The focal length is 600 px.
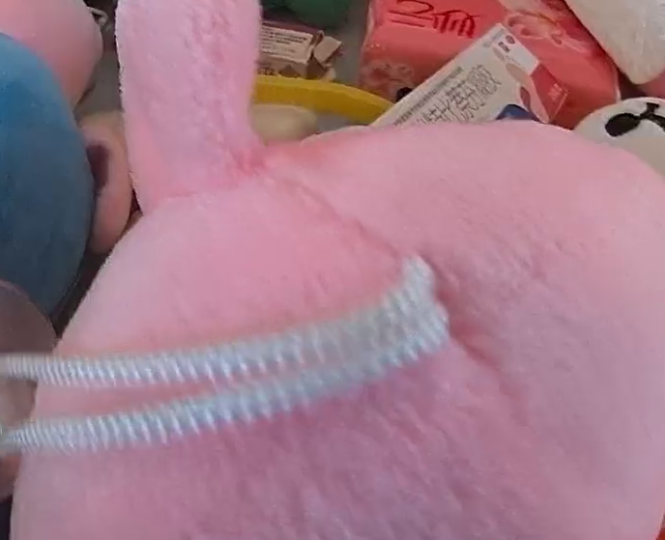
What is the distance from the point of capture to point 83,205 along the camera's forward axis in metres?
0.16

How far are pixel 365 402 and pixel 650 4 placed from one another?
239 mm

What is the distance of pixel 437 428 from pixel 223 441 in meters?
0.02

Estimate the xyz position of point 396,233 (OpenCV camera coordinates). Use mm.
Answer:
(7, -4, 60)

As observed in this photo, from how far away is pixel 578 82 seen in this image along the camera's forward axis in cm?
22.3

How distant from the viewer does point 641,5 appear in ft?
0.70

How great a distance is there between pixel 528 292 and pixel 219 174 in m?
0.04

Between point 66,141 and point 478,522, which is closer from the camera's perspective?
point 478,522

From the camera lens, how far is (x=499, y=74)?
208 millimetres

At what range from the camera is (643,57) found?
216mm

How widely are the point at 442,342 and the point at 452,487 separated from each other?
0.01 metres

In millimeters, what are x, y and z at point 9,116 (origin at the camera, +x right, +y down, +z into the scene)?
(-78, -39, 127)

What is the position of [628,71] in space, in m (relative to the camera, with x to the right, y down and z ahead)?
(0.129, -0.086, 0.224)

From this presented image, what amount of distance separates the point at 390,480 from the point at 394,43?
0.21 meters

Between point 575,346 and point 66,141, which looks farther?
point 66,141

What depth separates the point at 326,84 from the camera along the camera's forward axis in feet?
0.67

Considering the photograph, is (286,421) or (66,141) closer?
(286,421)

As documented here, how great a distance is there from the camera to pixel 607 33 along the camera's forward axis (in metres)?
0.23

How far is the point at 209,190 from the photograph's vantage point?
64 millimetres

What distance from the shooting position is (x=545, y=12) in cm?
24.8
